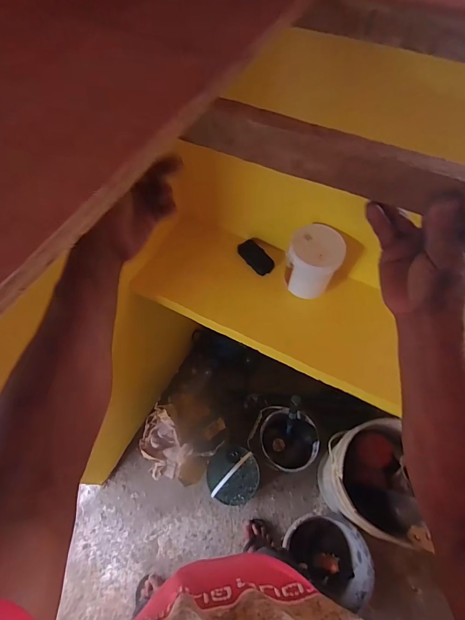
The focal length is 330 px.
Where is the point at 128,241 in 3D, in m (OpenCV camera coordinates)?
(-0.108, -0.072, 0.343)

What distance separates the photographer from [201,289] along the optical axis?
0.863m

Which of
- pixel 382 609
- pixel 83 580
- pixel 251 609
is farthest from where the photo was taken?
pixel 83 580

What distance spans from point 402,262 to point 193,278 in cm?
63.0

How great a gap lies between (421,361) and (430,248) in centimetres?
10.7

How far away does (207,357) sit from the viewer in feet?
4.731

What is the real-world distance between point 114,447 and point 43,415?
1137 mm

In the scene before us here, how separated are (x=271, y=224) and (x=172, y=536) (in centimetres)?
112.5

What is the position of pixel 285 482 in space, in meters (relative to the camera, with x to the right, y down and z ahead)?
(0.199, 0.652, 1.239)

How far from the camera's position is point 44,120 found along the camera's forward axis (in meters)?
0.252

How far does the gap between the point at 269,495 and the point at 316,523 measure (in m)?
0.181

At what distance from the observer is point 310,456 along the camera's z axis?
45.79 inches

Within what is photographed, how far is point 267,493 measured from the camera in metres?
1.224

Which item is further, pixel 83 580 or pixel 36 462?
pixel 83 580

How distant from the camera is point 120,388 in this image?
4.084ft

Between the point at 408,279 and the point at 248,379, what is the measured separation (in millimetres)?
1129

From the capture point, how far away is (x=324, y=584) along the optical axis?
1046 millimetres

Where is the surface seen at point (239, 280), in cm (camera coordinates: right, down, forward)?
(1.9, -7.7, 86.1)

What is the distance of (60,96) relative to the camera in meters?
0.267

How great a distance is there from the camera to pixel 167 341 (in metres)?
1.348

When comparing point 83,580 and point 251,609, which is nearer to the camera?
point 251,609

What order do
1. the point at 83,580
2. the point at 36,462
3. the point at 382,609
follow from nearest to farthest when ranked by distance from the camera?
the point at 36,462 < the point at 382,609 < the point at 83,580

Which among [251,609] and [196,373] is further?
[196,373]
